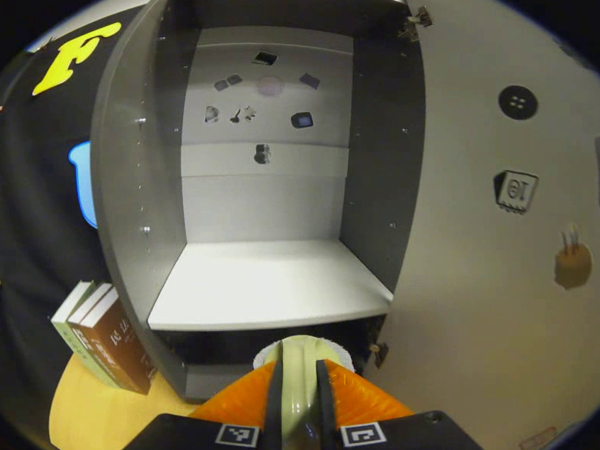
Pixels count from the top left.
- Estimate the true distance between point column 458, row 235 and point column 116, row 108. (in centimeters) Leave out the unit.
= 38.3
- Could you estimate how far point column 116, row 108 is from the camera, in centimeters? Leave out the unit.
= 17.5
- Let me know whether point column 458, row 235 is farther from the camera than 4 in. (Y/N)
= Y
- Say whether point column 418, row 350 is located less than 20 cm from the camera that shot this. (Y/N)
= N
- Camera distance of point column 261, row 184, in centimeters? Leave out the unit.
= 51.3
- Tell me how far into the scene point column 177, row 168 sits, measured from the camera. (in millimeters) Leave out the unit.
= 436
